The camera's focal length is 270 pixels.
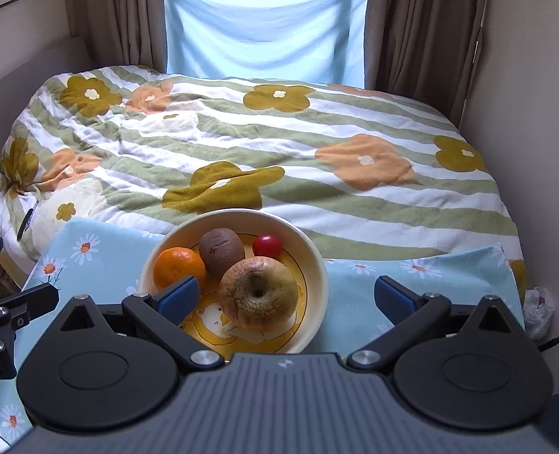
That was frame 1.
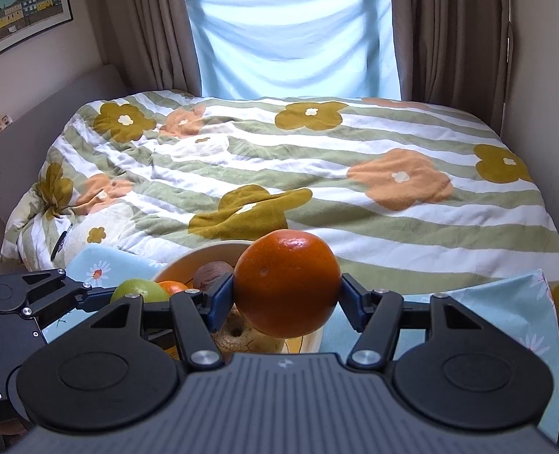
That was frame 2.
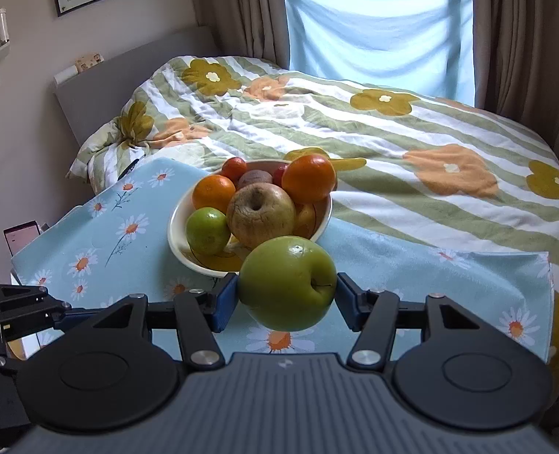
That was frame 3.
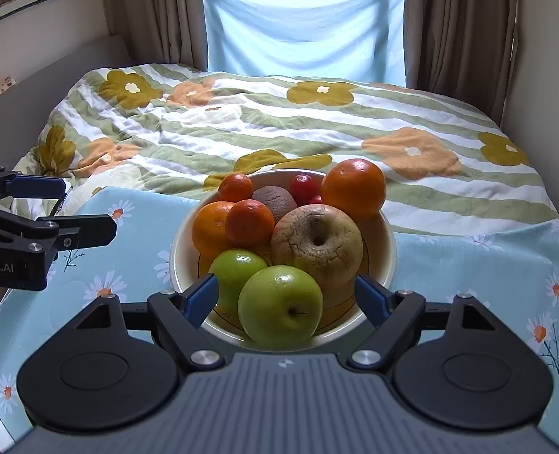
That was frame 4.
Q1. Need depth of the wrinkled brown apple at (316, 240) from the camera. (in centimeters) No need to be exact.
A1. 20 cm

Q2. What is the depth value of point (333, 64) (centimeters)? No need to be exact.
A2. 127 cm

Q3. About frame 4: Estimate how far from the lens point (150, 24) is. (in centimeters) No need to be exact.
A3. 110 cm

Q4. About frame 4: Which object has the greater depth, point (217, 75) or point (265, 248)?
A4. point (217, 75)

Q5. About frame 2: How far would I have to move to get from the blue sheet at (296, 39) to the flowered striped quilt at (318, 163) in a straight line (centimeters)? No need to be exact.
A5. 88 cm

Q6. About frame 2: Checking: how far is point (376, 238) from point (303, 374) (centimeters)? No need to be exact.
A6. 54 cm

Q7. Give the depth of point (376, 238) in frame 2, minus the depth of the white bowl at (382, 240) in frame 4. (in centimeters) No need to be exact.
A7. 32 cm

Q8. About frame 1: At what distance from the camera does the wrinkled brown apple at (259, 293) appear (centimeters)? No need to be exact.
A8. 23 cm

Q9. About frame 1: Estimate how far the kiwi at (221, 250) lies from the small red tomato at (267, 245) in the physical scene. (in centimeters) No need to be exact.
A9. 5 cm

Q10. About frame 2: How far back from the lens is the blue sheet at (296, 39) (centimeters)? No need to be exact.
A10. 117 cm

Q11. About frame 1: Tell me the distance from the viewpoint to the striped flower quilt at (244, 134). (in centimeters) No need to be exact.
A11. 84 cm

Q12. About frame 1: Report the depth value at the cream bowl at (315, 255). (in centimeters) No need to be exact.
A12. 29 cm

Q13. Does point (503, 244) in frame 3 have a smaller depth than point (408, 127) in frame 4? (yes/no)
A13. yes

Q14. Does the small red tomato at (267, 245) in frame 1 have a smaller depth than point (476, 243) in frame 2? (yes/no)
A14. yes

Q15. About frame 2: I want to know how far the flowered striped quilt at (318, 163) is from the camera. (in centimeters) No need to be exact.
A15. 78 cm

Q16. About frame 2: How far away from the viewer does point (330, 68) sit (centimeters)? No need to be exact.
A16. 124 cm

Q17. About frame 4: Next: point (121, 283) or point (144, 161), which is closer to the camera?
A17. point (121, 283)

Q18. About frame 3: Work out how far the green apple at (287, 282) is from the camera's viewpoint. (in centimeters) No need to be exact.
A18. 12 cm

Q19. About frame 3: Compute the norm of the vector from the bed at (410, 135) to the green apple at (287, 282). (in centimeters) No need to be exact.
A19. 85 cm

